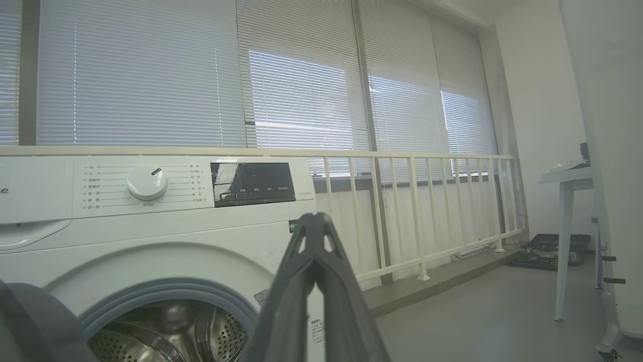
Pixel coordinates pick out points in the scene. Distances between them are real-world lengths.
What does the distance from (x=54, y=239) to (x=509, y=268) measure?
2342mm

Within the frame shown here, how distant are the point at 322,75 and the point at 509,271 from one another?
184.6 centimetres

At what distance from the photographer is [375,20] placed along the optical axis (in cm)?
163.3

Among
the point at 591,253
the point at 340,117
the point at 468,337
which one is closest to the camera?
the point at 468,337

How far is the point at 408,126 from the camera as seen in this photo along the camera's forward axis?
1663mm

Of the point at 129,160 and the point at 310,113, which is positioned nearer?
the point at 129,160

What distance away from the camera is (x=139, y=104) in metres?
1.03

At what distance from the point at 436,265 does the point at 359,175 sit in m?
0.86

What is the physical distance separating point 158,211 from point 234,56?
1.09m

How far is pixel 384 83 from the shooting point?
160.8 centimetres

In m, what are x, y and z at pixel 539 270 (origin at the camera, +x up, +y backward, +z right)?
(-0.672, -1.665, 1.516)

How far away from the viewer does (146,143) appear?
103.1 cm

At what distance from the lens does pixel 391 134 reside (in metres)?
1.59

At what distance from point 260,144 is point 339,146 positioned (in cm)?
44.7

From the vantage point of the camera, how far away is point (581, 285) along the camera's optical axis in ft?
4.46

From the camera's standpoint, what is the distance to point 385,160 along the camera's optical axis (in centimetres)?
154.4

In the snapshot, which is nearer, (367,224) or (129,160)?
(129,160)

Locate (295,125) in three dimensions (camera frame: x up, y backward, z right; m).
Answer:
(0.253, -1.328, -0.131)

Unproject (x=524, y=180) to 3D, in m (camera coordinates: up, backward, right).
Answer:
(-0.063, -2.144, 1.791)

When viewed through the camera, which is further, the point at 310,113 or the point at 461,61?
the point at 461,61

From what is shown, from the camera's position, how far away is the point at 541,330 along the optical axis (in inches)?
41.38

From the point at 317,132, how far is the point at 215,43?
0.65 meters

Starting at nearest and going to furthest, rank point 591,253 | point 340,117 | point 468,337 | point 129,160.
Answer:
point 129,160 → point 468,337 → point 340,117 → point 591,253
